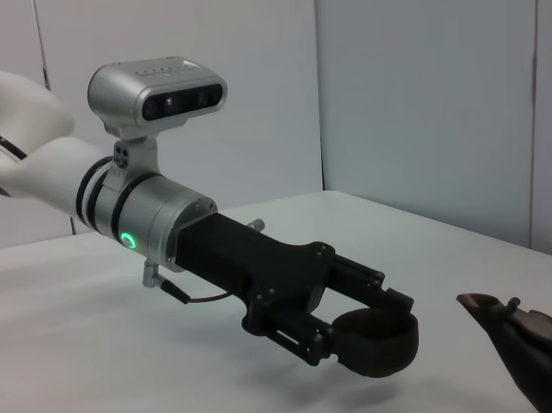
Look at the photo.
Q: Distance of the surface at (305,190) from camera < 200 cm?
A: yes
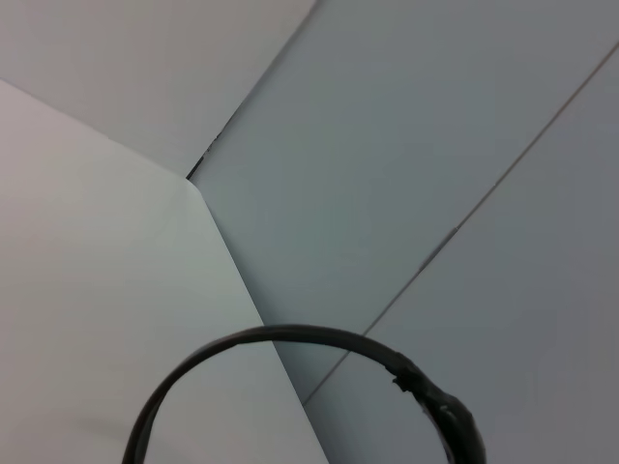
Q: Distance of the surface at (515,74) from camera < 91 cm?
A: yes
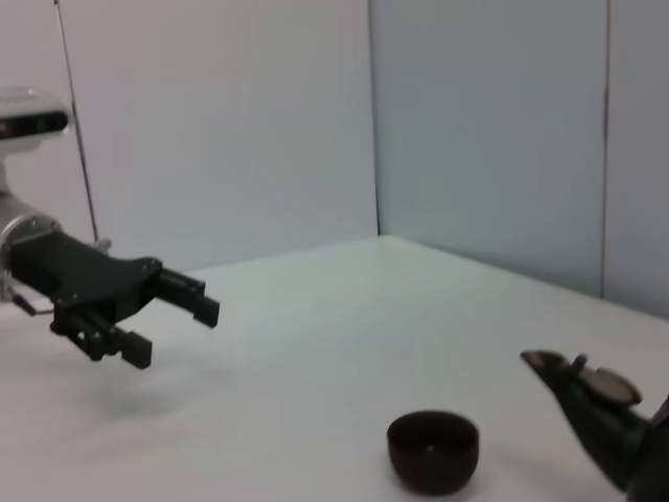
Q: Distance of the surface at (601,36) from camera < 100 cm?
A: yes
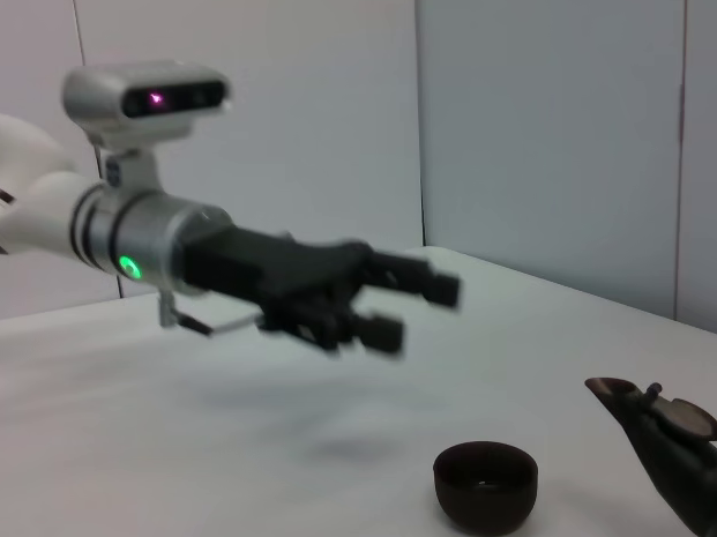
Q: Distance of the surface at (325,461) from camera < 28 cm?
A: no
